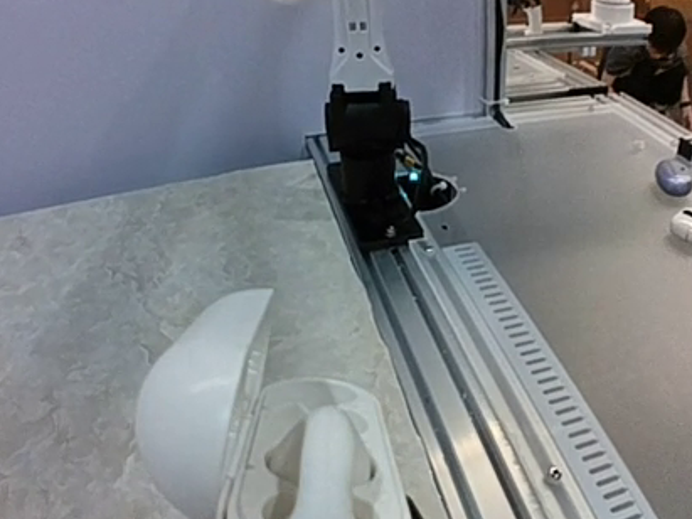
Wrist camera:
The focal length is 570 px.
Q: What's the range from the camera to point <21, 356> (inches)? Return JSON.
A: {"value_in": 18.9}
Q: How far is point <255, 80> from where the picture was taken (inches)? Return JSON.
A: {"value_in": 30.0}
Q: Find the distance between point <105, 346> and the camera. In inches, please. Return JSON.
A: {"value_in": 19.2}
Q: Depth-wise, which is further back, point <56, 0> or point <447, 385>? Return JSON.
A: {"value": "point <56, 0>"}
